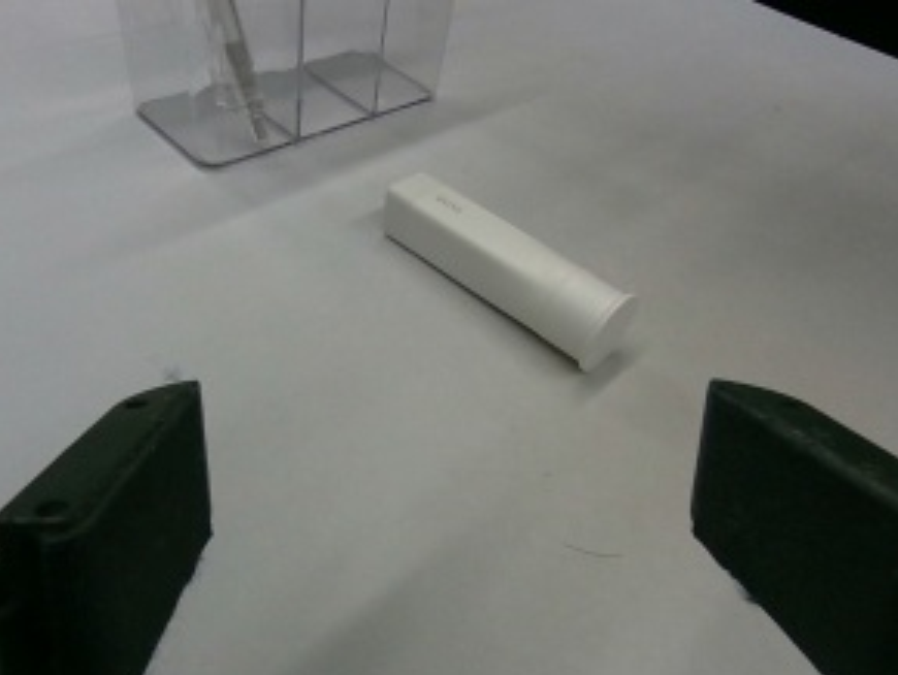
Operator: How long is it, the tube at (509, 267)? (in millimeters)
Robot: ~92 mm
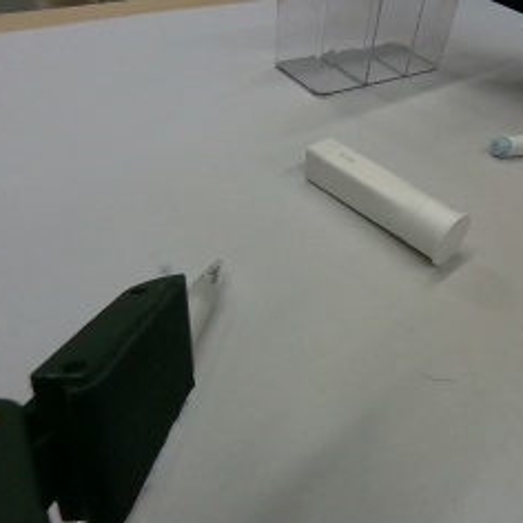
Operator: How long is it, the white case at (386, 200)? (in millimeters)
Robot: ~92 mm
